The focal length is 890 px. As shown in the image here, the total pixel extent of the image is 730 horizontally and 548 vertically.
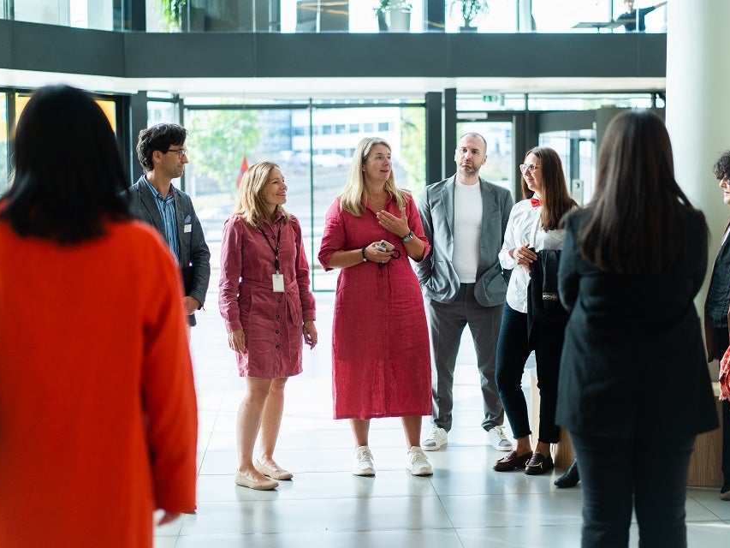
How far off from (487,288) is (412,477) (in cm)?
119

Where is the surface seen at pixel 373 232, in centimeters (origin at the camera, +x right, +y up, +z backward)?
(5, 22, -466)

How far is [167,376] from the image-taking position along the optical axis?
1.85 meters

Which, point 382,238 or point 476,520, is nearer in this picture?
point 476,520

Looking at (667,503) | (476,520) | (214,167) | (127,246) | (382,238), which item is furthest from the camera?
(214,167)

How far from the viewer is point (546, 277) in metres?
4.29

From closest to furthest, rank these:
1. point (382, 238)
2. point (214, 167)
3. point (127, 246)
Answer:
point (127, 246) → point (382, 238) → point (214, 167)

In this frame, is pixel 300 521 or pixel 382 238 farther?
pixel 382 238

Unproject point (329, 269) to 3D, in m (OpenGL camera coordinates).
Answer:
(-0.19, 0.02, -4.70)

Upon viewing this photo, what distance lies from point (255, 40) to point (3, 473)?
8.95 metres

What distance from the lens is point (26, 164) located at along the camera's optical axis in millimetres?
1803

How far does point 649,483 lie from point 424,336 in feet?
7.66

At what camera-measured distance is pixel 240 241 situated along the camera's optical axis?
14.4ft

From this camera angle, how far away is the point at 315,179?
43.4 ft

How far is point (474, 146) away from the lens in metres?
5.07

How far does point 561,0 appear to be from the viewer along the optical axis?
35.0 feet

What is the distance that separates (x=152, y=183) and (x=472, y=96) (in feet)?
29.2

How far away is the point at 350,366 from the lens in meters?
4.69

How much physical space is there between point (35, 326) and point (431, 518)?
8.54 feet

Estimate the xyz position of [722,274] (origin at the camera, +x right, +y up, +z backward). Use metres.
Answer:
(1.68, 0.00, -4.14)

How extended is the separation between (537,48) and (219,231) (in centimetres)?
569

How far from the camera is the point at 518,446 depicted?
4771mm

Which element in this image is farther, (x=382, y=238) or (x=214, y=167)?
(x=214, y=167)
